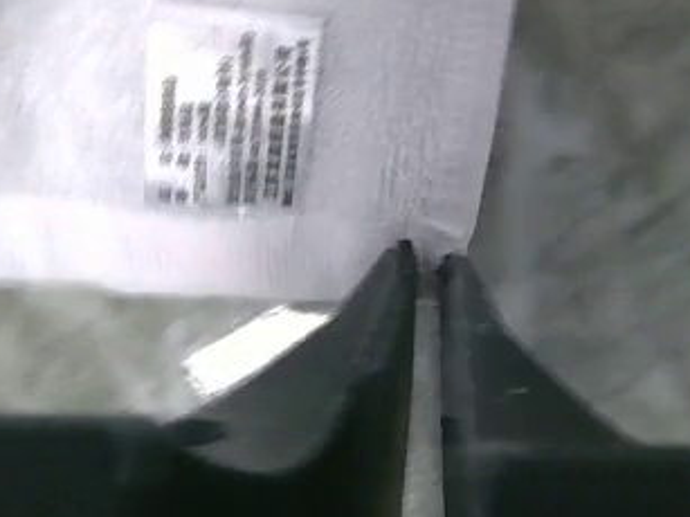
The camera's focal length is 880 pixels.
The distance from the camera to the spot at (73, 52) comes out to 5.5 inches.
Comparing how far the spot at (497, 46) and the spot at (7, 383) are from the camera, the farther is the spot at (7, 383).
The z-distance from the camera to the spot at (394, 198) is 5.8 inches.
The depth at the spot at (210, 14) is 5.4 inches.
Relative to the camera, the spot at (666, 12) sits at a depth of 5.2 inches.
